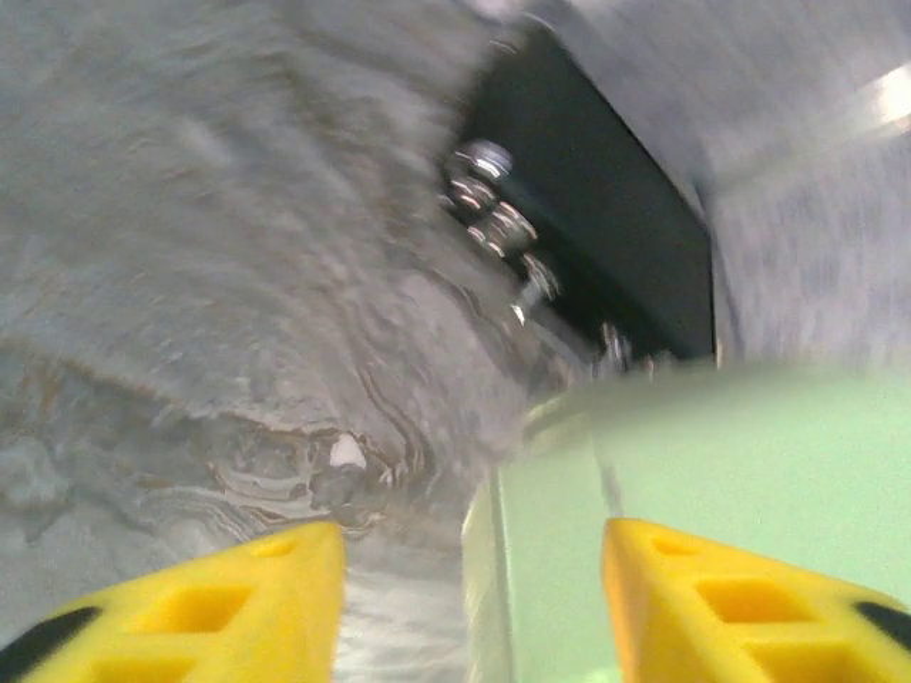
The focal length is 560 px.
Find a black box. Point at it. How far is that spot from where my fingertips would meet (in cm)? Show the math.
Where the fingertips would meet: pixel (470, 552), depth ~ 9.3 cm
Black box: pixel (612, 242), depth ~ 42.7 cm
Forward = object depth - fingertip depth = 42.7 - 9.3 = 33.4 cm
Right of the fingertips ~ 11.4 cm
Down from the fingertips ~ -11.1 cm
Distance = sqrt(forward**2 + right**2 + down**2) = sqrt(33.4**2 + 11.4**2 + (-11.1)**2) = 37.0 cm
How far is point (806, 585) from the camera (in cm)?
6.6
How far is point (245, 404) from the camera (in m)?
0.265
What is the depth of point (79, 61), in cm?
26.2
